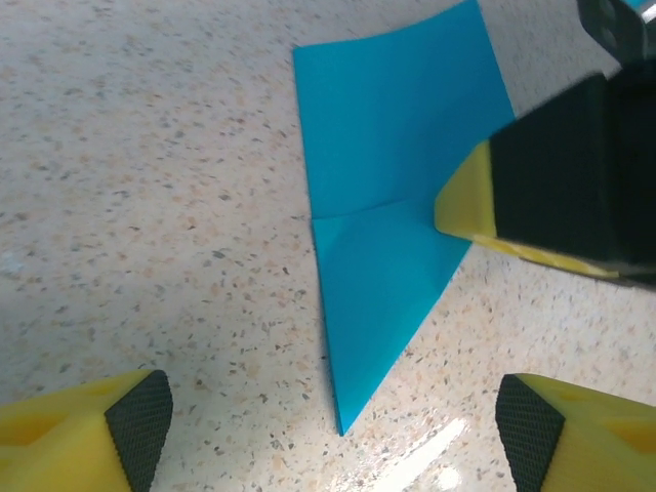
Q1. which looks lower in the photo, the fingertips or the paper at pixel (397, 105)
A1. The fingertips

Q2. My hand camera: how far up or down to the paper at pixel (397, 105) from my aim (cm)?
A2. Up: 4.2cm

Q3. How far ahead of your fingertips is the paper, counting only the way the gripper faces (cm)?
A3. About 16.6cm

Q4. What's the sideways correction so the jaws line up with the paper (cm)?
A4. Right: 3.4cm

